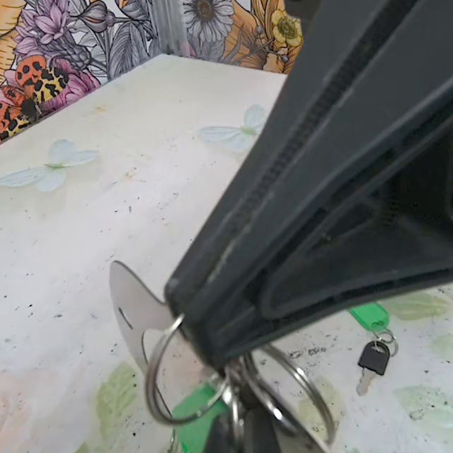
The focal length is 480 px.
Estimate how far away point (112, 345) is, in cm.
36.4
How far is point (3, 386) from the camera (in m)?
0.34
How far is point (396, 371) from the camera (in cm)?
32.6
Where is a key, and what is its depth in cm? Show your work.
Location: (375, 355)
Edge pixels: (361, 395), (381, 339)
Apparent size = √((381 − 361)² + (395 − 339)²) = 59 px
True size ≈ 4.0 cm
Distance = focal length × true size / apparent size = 480 × 4.0 / 59 = 32.5 cm
